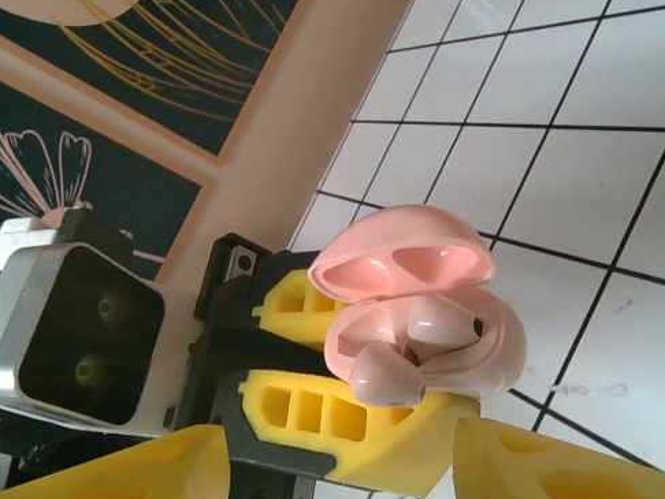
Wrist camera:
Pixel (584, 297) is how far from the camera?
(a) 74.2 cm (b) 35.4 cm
(b)
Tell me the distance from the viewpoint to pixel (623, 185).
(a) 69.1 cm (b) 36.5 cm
(b)
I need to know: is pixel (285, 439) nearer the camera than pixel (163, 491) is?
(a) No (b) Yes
(a)
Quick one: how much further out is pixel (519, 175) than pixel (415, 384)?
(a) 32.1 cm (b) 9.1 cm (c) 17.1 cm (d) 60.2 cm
(a)
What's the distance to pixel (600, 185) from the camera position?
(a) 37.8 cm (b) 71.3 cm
(a)
